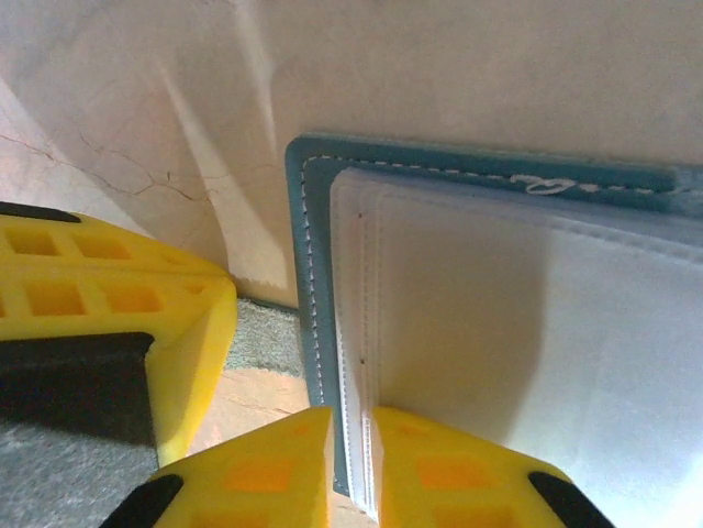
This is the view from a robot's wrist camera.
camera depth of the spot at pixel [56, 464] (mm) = 63
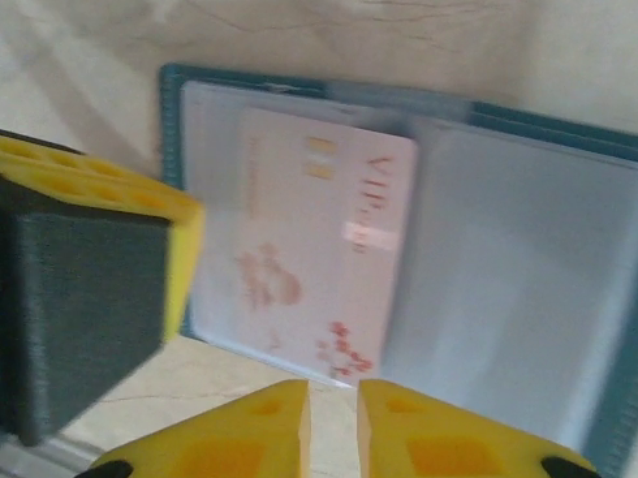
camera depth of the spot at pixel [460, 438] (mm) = 71
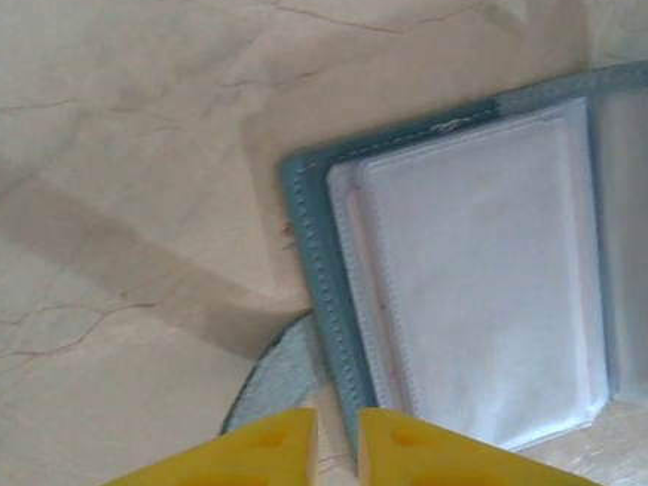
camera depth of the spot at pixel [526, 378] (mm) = 163
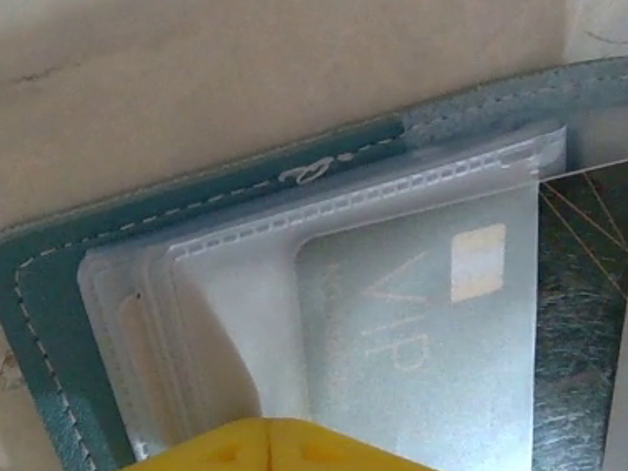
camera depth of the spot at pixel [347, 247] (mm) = 87
